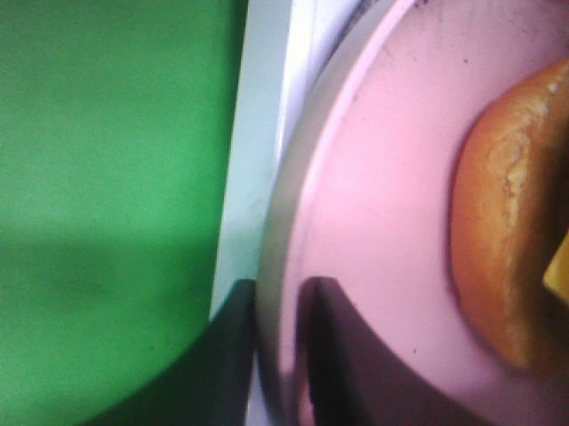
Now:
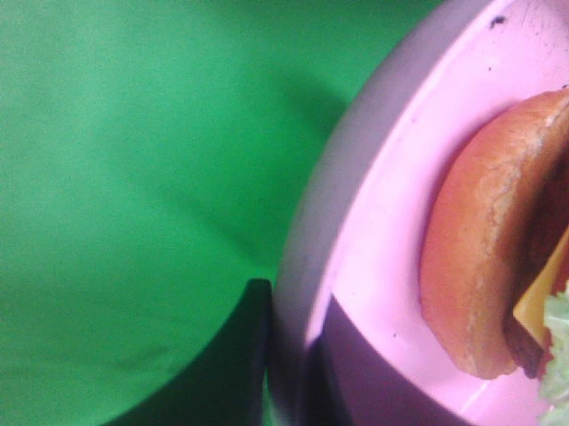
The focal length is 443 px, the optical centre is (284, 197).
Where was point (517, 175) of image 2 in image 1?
moved
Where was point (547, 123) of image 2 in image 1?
moved
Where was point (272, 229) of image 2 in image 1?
out of view
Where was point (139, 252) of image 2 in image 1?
out of view
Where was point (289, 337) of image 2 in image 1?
on the gripper
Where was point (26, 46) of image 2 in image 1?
out of view
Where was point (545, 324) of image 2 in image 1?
out of view
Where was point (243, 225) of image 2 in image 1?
out of view
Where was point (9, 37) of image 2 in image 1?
out of view
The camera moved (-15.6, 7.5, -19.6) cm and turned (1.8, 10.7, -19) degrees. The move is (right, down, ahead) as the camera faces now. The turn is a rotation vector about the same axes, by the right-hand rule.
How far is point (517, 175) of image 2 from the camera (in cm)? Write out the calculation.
Same point in image 1: it moved, so can't triangulate
Depth by eye ≈ 13.6 cm
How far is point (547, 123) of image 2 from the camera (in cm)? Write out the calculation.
Same point in image 1: it moved, so can't triangulate
Depth by eye ≈ 13.9 cm
